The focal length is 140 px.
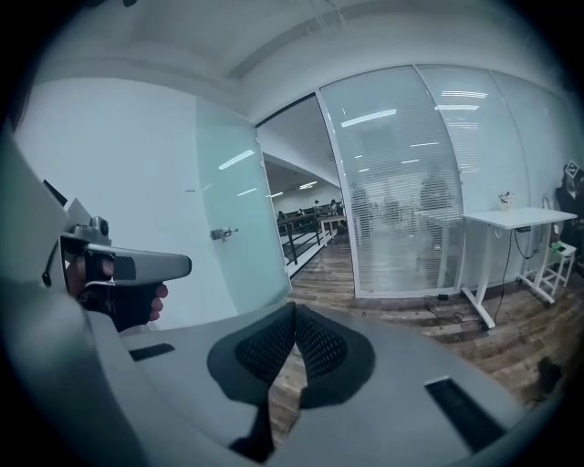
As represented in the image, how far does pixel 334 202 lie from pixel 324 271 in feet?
8.862

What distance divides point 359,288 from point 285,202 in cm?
390.8

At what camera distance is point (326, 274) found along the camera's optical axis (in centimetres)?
241.9

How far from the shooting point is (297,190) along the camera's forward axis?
4.584 metres

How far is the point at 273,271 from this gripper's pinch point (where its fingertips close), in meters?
1.786

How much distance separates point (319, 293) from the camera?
184.6 cm

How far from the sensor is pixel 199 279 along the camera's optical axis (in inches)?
40.77

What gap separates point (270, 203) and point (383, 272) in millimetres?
1686

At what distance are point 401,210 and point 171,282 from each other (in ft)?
6.900

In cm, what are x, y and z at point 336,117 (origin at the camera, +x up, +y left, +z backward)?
(131.8, -48.6, -124.3)

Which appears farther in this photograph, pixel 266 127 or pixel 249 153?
pixel 266 127

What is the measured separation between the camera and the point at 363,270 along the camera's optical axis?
4.681 ft

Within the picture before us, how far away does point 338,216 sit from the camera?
4.242m

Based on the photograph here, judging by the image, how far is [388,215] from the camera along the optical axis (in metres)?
1.216

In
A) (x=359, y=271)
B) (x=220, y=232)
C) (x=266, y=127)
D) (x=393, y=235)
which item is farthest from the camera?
(x=266, y=127)

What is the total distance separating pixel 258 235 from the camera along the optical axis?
1682 mm

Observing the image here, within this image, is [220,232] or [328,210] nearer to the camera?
[220,232]

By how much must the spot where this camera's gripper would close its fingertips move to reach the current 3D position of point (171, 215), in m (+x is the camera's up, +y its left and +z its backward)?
(0.204, 0.954, -0.778)

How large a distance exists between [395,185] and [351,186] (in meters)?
0.440

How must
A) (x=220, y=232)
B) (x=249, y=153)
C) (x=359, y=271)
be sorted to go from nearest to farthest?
(x=220, y=232)
(x=359, y=271)
(x=249, y=153)

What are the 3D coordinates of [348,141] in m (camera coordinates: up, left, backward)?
(0.987, -0.586, -1.255)

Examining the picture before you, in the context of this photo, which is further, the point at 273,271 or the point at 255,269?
the point at 273,271

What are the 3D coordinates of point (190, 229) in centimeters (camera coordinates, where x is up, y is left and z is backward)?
(4.5, 87.0, -102.3)

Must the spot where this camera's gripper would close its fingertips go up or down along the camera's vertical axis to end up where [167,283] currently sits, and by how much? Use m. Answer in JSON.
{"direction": "down", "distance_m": 0.311}

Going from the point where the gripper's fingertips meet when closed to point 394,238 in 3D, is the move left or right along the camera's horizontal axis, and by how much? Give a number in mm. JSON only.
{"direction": "right", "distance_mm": 1035}

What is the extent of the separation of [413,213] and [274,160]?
2.721 metres

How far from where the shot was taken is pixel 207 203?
1162 millimetres
